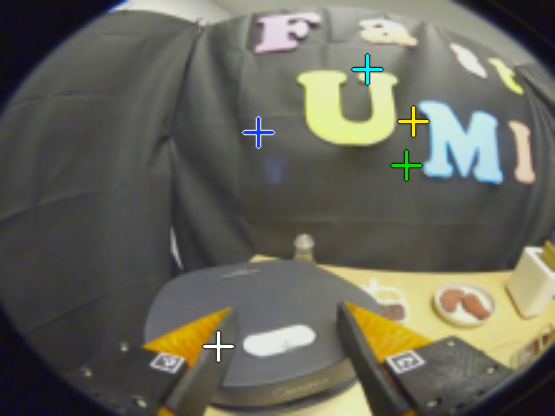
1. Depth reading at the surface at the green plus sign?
23.4 in
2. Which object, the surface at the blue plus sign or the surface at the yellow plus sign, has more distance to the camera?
the surface at the blue plus sign
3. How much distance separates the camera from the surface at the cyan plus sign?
21.2 in
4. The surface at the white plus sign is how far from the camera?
3.5 in
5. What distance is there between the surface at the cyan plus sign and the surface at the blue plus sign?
19.3 in
